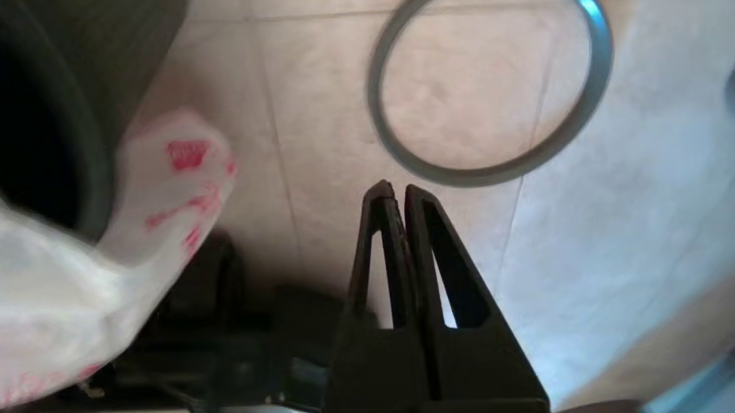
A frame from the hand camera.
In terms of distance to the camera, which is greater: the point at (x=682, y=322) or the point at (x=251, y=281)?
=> the point at (x=682, y=322)
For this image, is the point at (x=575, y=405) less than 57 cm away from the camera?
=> no
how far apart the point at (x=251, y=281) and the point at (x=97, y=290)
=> 43.6 cm
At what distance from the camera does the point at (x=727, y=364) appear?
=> 92.8 cm
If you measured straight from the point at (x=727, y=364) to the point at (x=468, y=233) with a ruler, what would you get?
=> 80.0 cm
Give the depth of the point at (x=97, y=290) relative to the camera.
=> 22.0 cm
